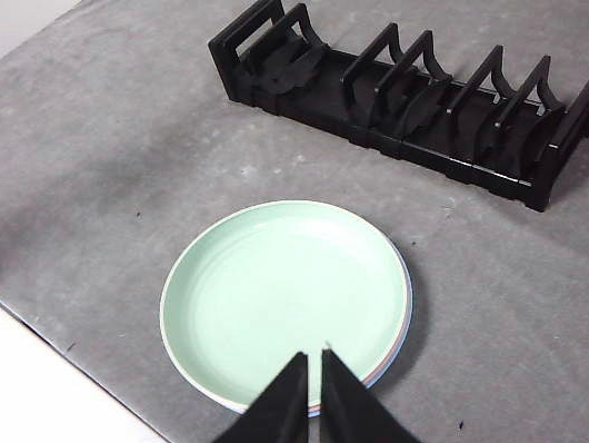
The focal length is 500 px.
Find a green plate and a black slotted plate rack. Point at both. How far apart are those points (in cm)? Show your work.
Green plate: pixel (287, 277), depth: about 45.5 cm
Black slotted plate rack: pixel (499, 140), depth: about 43.7 cm
Offset across the image: about 22.1 cm
Depth offset = 45.5 - 43.7 = 1.8 cm
Distance = sqrt(offset across the image^2 + depth offset^2) = sqrt(22.1^2 + 1.8^2) = 22.2 cm
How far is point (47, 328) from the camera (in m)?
0.48
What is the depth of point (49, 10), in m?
0.87
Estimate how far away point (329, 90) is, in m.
0.60
